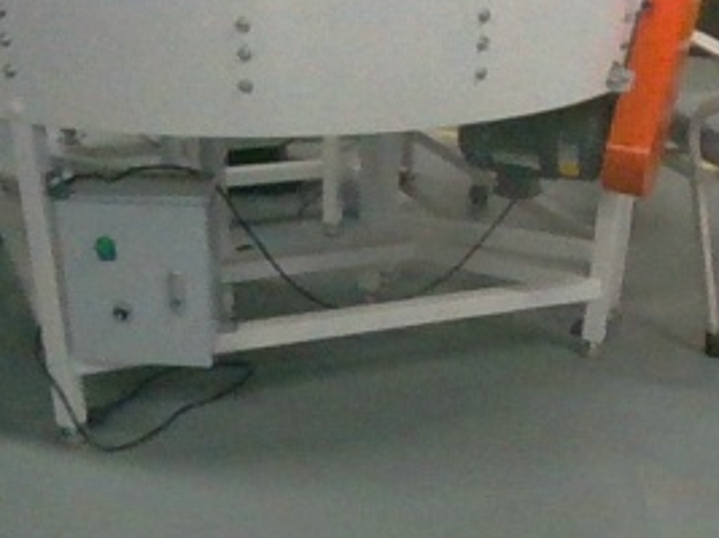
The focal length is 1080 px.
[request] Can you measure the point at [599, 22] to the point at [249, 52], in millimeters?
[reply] approx. 642 millimeters
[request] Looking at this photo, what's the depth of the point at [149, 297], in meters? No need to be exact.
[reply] approx. 1.91 meters
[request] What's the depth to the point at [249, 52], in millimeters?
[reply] approx. 1681 millimeters
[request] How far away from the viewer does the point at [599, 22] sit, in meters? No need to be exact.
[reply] approx. 1.94 meters
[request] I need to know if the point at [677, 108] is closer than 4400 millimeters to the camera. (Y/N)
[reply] Y
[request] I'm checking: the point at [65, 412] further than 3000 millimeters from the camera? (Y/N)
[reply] N
